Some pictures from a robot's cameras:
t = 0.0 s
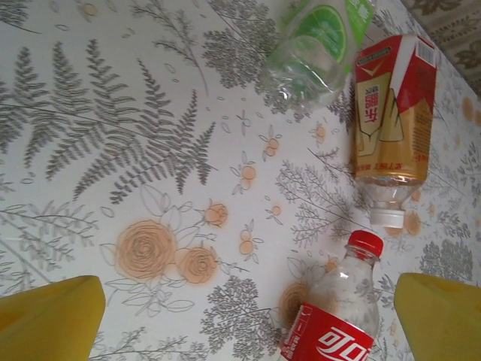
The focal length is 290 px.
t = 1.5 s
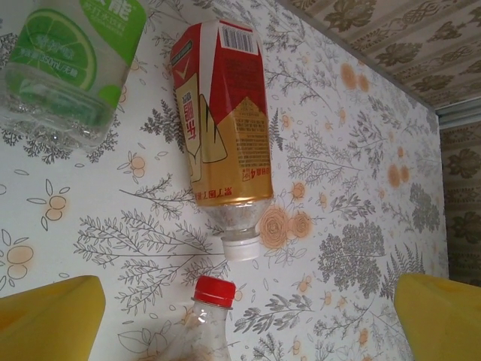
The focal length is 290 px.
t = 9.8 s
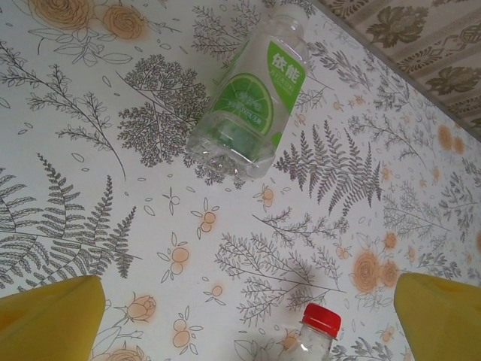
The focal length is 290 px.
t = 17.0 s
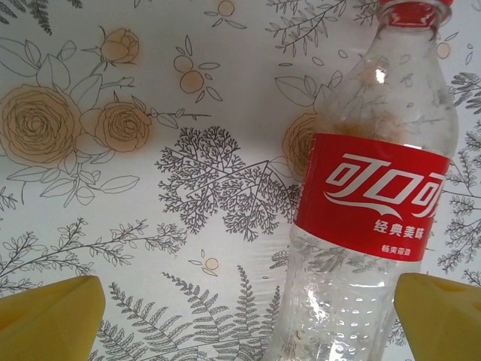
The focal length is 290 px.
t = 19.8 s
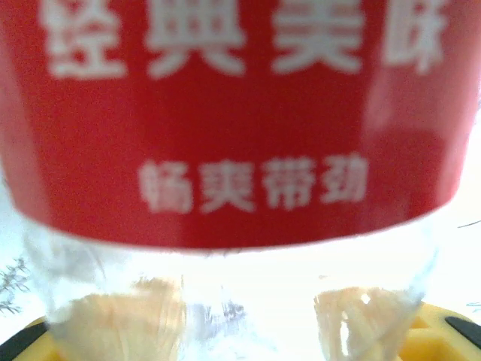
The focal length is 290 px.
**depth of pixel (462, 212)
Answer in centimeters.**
14.0

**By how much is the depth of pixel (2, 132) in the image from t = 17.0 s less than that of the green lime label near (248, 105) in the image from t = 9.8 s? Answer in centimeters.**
5.7

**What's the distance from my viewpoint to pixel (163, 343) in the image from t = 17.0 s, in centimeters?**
17.2

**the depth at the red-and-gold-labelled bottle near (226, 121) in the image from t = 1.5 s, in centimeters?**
21.1

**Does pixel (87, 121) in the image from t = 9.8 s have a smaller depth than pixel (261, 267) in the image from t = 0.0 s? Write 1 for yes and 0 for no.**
1

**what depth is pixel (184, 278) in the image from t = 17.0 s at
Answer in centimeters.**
16.9

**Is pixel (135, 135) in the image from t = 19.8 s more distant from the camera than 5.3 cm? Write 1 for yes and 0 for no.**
1

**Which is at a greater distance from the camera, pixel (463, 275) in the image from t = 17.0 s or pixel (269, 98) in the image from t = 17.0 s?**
pixel (463, 275) in the image from t = 17.0 s

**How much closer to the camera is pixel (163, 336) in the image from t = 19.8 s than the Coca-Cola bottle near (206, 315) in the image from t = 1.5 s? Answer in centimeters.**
17.1

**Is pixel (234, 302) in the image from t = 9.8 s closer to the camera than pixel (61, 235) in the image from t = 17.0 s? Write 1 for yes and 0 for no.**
0

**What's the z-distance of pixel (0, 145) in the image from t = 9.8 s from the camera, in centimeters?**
17.7

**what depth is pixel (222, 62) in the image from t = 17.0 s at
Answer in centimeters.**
15.6

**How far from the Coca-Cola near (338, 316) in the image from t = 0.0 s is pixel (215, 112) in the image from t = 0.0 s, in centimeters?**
18.5

